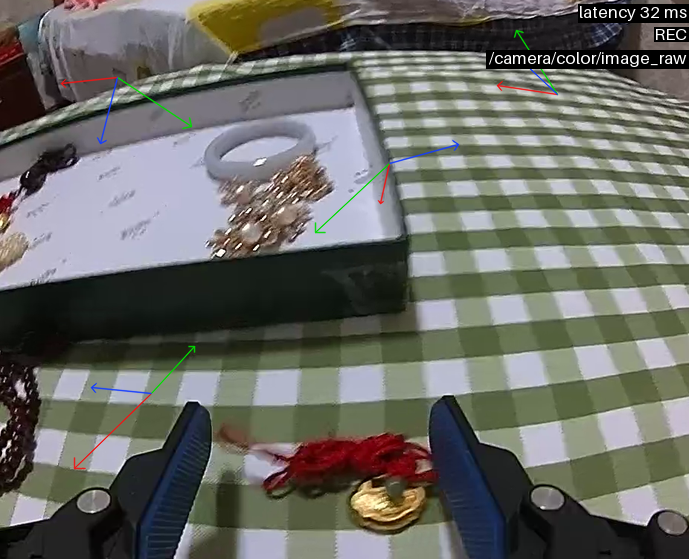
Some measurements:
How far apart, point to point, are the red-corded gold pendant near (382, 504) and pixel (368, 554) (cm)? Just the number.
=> 1.5
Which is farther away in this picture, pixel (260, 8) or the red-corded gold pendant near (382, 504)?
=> pixel (260, 8)
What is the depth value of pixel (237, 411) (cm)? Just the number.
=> 14.5
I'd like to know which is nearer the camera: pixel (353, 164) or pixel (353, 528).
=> pixel (353, 528)
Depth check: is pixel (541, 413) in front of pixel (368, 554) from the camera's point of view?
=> No
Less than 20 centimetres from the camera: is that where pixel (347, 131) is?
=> No
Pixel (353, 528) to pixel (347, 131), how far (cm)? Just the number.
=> 23.8
